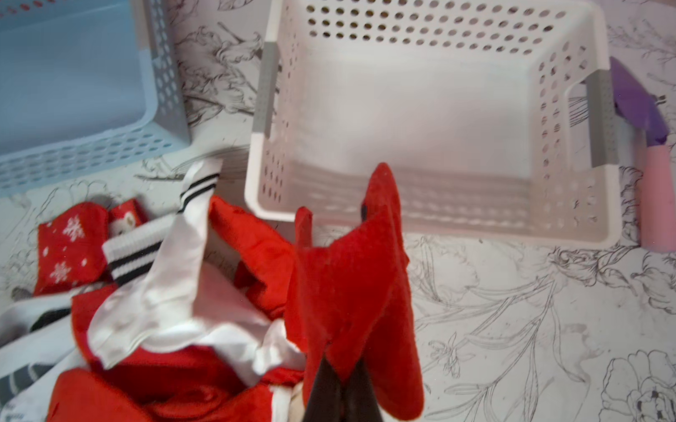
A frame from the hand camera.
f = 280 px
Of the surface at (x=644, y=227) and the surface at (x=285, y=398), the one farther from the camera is the surface at (x=644, y=227).
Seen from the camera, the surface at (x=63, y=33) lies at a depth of 331 mm.
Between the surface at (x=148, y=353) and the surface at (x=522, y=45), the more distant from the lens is the surface at (x=522, y=45).
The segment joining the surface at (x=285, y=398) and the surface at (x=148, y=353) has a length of 119 mm.
